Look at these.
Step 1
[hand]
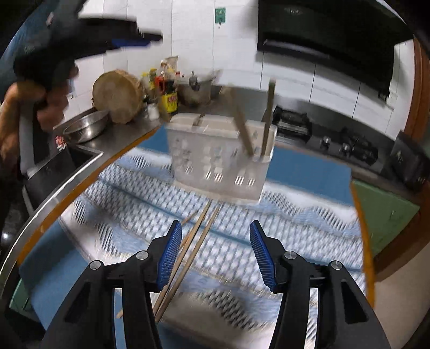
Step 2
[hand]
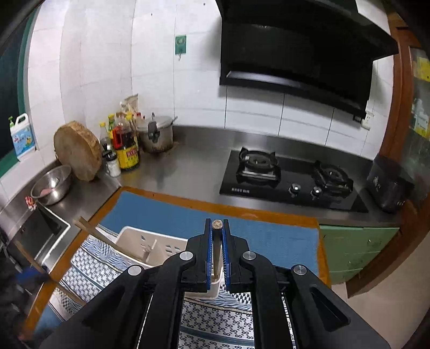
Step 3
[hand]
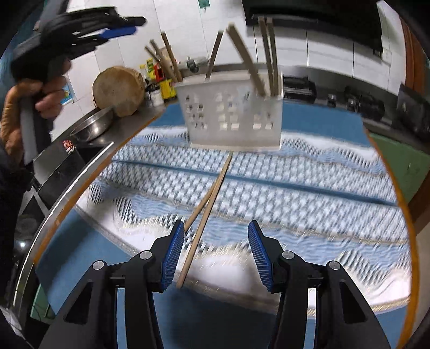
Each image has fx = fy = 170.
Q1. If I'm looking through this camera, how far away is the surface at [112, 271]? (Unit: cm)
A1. About 6.6 centimetres.

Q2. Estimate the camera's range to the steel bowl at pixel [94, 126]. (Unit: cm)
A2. About 59.5 centimetres.

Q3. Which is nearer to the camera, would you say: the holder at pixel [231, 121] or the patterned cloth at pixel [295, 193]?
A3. The patterned cloth.

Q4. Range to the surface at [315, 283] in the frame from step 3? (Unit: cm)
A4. About 6.1 centimetres.

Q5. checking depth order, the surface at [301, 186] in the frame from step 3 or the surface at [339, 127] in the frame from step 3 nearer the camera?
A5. The surface at [301, 186] in the frame from step 3.

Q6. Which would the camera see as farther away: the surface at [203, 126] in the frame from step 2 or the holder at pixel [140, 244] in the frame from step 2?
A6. The surface at [203, 126] in the frame from step 2.

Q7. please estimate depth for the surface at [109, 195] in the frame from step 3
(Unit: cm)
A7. About 29.8 centimetres.

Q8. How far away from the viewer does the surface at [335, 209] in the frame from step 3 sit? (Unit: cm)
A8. About 19.0 centimetres.

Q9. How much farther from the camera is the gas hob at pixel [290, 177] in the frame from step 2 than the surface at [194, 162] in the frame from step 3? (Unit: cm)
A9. 44.0 centimetres.

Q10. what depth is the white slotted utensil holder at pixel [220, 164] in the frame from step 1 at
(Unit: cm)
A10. About 28.3 centimetres.

